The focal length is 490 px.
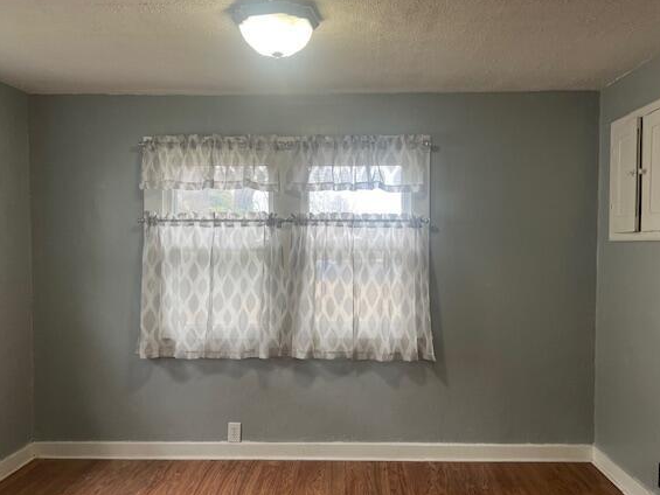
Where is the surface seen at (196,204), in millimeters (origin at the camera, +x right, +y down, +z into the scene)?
(-837, -267, 3063)

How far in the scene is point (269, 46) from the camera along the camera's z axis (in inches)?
77.0

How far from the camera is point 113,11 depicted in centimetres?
201

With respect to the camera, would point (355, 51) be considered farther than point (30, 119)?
No

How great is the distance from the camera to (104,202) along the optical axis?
3.10 meters

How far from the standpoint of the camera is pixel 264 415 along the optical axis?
121 inches

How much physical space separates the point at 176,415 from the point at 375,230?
5.65ft

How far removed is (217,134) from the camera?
3068 mm

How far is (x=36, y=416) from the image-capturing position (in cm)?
309

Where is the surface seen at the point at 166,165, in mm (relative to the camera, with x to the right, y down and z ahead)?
(-1014, -510, 3026)

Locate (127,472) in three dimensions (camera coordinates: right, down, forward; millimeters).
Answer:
(-1206, 1343, 2882)

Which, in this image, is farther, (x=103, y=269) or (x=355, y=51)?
(x=103, y=269)

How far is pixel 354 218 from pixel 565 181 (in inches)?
52.3

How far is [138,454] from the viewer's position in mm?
3063

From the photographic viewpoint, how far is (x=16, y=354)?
9.73 ft

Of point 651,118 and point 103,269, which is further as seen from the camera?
point 103,269

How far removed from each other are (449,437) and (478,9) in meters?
2.41

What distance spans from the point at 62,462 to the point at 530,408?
2.95 m

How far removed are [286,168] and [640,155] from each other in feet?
6.46

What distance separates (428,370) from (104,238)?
2.21 m

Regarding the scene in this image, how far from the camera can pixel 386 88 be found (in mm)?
2954
